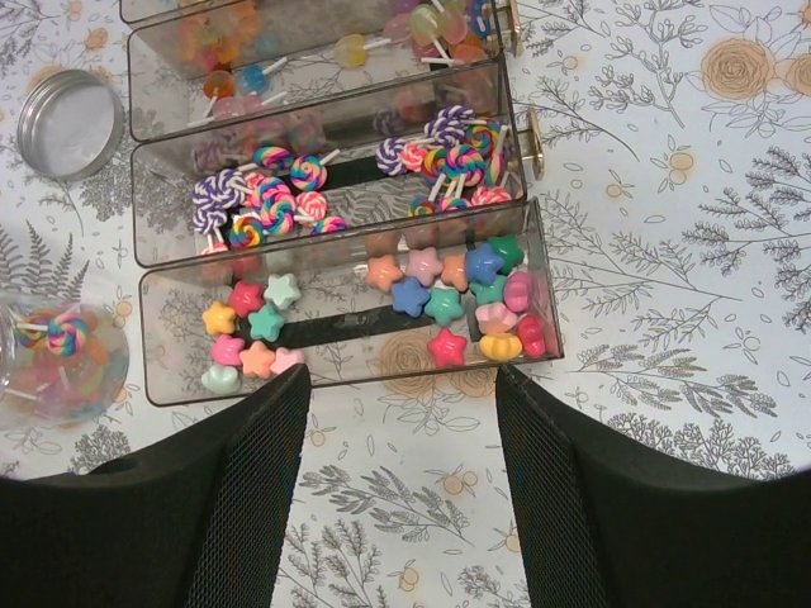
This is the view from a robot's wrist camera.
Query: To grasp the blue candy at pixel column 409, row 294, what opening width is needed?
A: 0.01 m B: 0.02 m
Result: B: 0.02 m
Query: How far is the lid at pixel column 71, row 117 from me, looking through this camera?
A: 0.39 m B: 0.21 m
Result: A: 0.39 m
